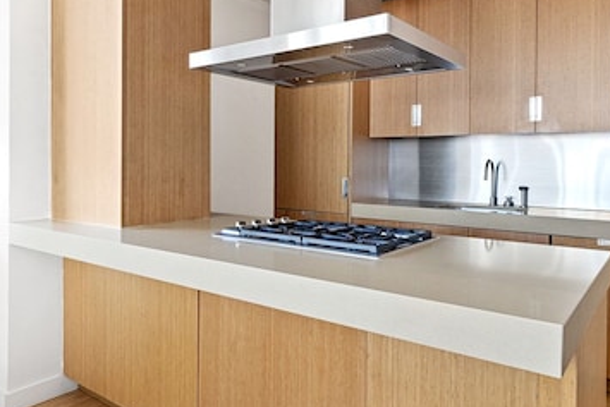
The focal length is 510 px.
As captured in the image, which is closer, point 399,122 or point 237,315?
point 237,315

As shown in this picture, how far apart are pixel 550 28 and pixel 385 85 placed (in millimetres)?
1137

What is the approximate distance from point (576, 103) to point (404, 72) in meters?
1.46

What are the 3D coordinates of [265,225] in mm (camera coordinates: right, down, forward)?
(-162, 84, 2039)

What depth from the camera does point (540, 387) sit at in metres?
1.26

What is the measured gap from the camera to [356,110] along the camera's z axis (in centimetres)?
368

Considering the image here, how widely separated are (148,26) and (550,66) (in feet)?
7.88

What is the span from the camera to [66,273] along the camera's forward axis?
259 cm

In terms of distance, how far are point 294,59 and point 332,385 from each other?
119 centimetres

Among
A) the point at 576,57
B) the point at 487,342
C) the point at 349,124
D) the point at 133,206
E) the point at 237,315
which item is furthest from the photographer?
the point at 349,124

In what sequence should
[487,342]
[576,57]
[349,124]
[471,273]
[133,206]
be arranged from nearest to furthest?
[487,342] → [471,273] → [133,206] → [576,57] → [349,124]

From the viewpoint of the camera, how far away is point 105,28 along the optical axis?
87.5 inches

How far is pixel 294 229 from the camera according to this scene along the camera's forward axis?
6.49 ft

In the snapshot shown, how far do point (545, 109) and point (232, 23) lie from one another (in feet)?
6.95

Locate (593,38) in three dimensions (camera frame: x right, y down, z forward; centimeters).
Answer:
(168, -97, 300)

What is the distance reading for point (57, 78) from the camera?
2.49 meters

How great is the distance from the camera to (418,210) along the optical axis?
331cm

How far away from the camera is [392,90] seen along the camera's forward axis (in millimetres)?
3766

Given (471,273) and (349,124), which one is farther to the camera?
(349,124)

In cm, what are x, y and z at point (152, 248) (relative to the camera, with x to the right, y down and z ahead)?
(-53, 15, 175)

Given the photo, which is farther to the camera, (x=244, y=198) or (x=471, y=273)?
(x=244, y=198)

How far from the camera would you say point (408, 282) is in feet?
4.30

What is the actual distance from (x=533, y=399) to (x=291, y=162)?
9.51 ft
